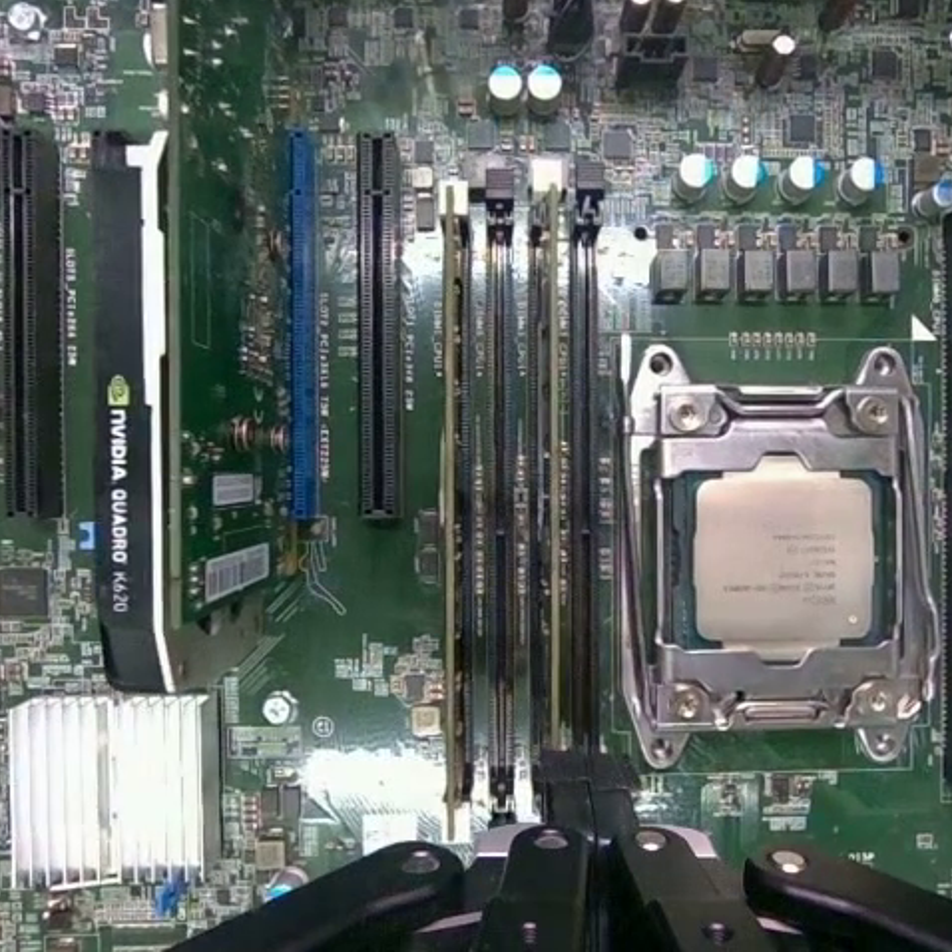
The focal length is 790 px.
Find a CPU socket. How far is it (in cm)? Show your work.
Position in the image: (779, 612)
Edges: (619, 554), (926, 546)
Span in pixels = √((926 − 619)² + (554 − 546)²) = 307 px
Real span ≈ 7.5 cm
Depth = focal length × real span ÷ span in pixels = 790 × 7.5 ÷ 307 = 19.3 cm
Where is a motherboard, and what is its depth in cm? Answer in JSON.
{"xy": [429, 393], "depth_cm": 19.1}
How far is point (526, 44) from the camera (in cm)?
19.1
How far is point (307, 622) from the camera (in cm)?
19.0
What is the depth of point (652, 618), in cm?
19.0
